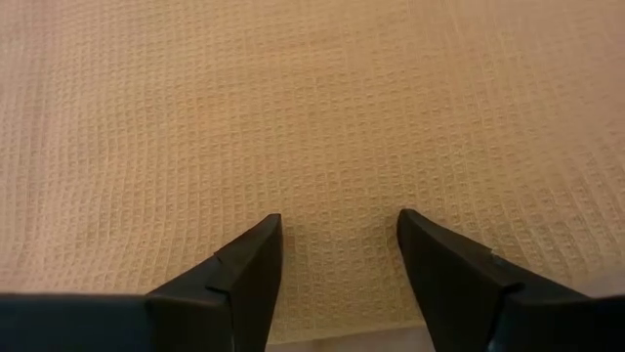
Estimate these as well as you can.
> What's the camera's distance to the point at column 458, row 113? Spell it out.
One hundred twenty-two millimetres.
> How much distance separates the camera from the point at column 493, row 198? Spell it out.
One hundred fifteen millimetres.
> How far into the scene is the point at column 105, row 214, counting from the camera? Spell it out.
One hundred twenty-one millimetres.
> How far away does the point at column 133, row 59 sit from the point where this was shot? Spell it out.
One hundred thirty-eight millimetres.
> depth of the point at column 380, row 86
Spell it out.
One hundred twenty-six millimetres.
